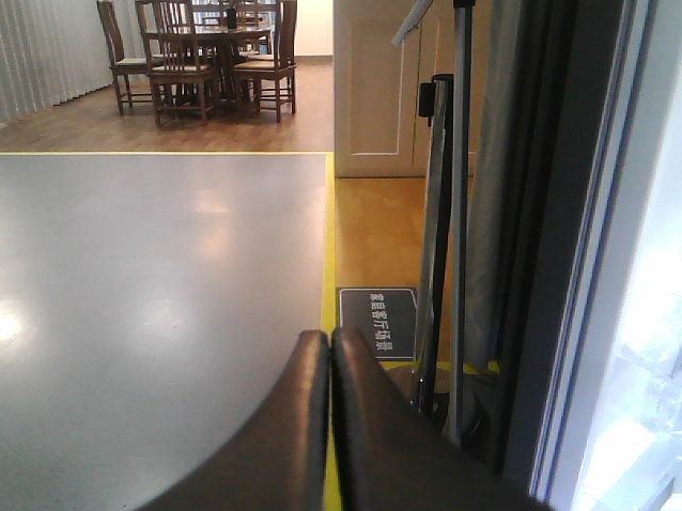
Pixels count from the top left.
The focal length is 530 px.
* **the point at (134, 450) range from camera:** 1.32 metres
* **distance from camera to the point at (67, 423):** 1.41 metres
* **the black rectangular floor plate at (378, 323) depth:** 1.81 metres
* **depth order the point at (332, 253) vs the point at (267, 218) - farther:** the point at (267, 218)
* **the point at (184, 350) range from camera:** 1.69 metres
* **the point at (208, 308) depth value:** 1.91 metres
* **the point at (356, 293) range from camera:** 1.99 metres
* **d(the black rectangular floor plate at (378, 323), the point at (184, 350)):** 0.64 metres
